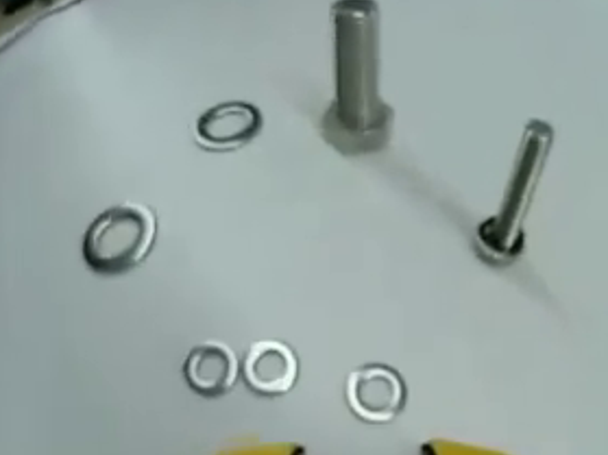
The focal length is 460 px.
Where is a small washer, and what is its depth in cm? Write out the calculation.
Position in the image: (269, 386)
Edge pixels: (242, 367), (297, 367)
Apparent size = 297 - 242 = 55 px
Real size ≈ 1.9 cm
Depth = focal length × real size / apparent size = 460 × 1.9 / 55 = 15.9 cm
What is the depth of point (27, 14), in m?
2.314
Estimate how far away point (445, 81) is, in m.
0.240
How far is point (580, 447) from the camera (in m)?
0.127
